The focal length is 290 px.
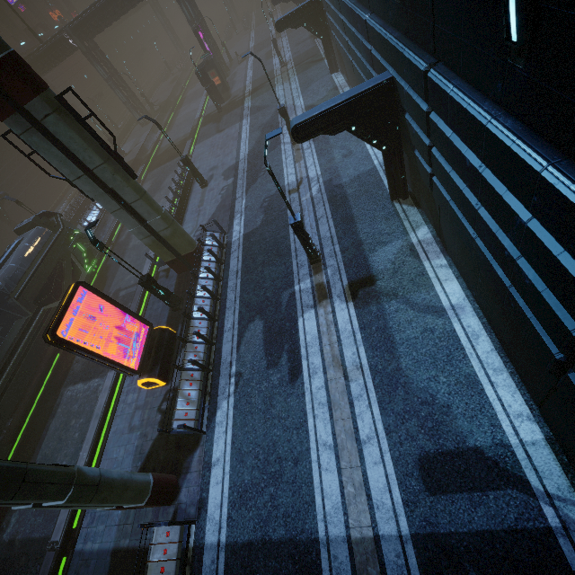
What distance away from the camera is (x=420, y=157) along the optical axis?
9211 millimetres

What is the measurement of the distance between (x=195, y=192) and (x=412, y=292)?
1822 cm

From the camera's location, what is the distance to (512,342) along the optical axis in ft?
23.5

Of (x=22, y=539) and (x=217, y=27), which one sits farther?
(x=217, y=27)

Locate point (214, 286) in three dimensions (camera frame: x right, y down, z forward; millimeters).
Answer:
(-3671, -68, 14414)

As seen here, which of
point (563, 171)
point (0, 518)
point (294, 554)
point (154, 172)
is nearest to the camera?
point (563, 171)

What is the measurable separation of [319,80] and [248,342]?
24.0 meters

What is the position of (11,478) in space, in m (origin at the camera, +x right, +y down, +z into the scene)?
(-5.71, 3.94, 5.94)

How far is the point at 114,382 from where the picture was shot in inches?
571

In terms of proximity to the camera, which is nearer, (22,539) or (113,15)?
(22,539)

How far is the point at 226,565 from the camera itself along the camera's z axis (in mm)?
7812

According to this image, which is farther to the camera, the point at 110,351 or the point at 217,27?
the point at 217,27

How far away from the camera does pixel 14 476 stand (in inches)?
236

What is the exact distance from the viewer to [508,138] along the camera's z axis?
4.38m

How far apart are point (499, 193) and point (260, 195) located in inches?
573

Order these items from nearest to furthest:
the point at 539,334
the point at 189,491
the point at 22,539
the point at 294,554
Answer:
the point at 539,334, the point at 294,554, the point at 189,491, the point at 22,539

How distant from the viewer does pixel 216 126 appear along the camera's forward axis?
94.7 ft

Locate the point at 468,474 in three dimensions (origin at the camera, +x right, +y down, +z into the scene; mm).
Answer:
(4307, 4457, 6840)

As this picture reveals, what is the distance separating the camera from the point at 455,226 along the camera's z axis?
7855 mm

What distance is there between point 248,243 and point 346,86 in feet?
50.9

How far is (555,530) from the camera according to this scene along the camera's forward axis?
5840 millimetres

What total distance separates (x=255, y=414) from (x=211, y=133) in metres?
27.6

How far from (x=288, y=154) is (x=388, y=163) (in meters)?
9.59
